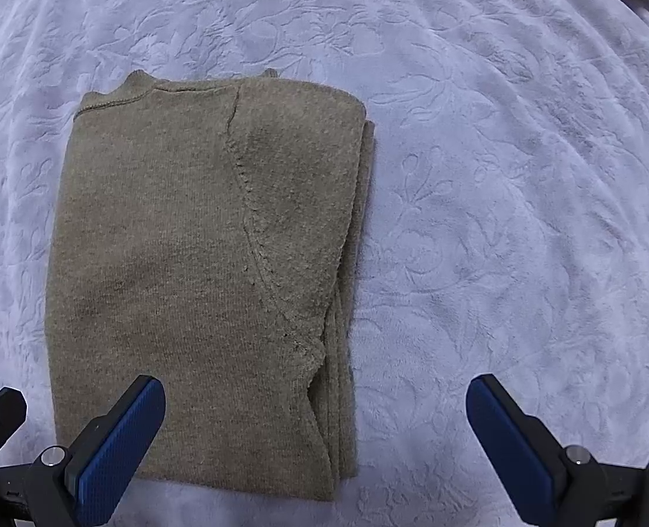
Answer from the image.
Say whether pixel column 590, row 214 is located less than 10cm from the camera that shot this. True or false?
false
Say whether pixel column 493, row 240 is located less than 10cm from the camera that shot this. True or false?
false
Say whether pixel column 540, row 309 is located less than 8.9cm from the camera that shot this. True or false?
false
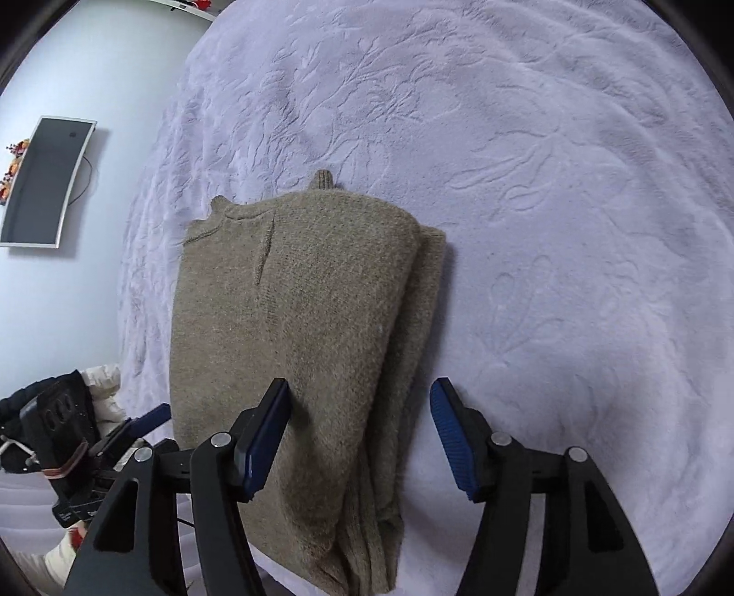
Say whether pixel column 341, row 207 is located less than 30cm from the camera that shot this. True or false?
true
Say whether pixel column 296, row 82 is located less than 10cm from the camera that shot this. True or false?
false
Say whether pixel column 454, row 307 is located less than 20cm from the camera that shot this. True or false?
true
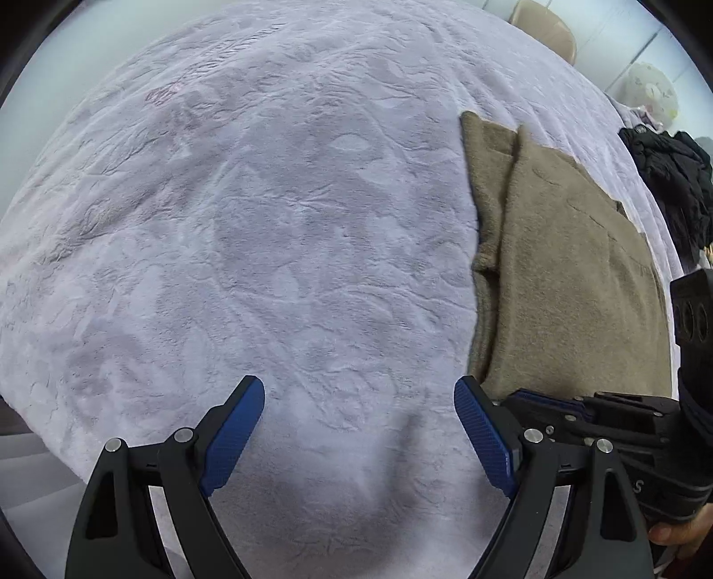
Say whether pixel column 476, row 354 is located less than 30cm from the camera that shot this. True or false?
true
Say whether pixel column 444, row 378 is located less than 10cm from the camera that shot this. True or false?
false
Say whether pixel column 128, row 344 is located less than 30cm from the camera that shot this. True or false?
true
